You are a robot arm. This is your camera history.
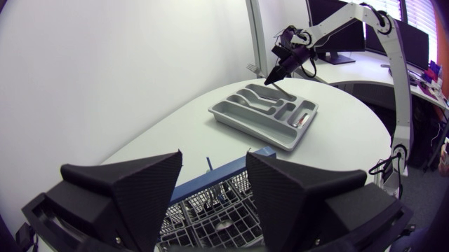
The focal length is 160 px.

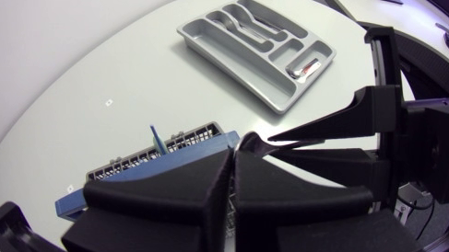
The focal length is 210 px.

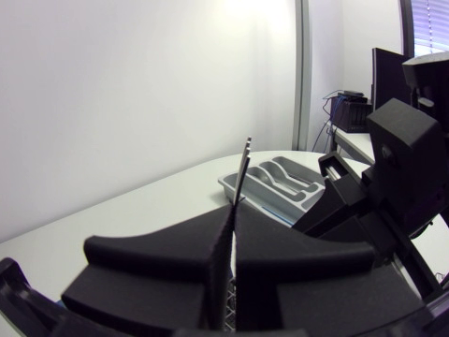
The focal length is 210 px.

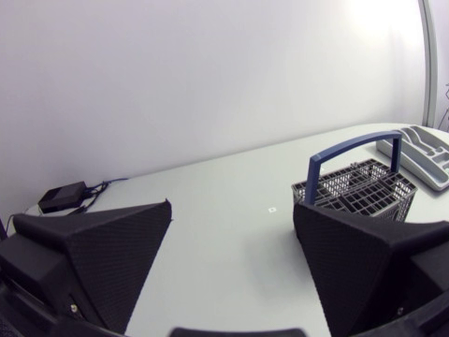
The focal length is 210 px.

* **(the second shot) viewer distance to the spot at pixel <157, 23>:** 62.2 centimetres
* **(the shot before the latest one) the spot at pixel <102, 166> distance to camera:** 62.8 centimetres
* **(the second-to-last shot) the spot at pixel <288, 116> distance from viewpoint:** 122.3 centimetres
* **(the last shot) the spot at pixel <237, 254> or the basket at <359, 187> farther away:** the spot at pixel <237, 254>
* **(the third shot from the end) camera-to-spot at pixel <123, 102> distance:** 46.5 centimetres
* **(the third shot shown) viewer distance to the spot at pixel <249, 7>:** 77.3 centimetres
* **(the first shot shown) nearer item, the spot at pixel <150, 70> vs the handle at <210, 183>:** the handle at <210, 183>
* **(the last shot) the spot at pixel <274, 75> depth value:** 74.4 centimetres
